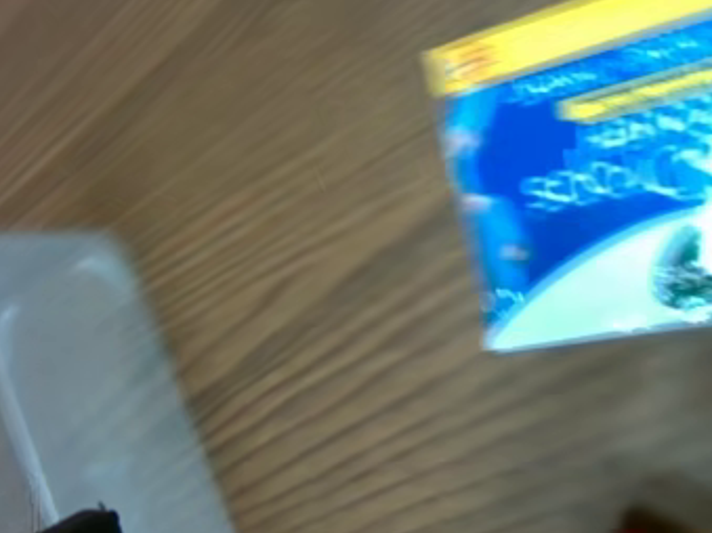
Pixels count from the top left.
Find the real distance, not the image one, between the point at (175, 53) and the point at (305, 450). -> approximately 154 mm
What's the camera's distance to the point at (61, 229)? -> approximately 312 mm
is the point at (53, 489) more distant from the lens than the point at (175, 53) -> yes
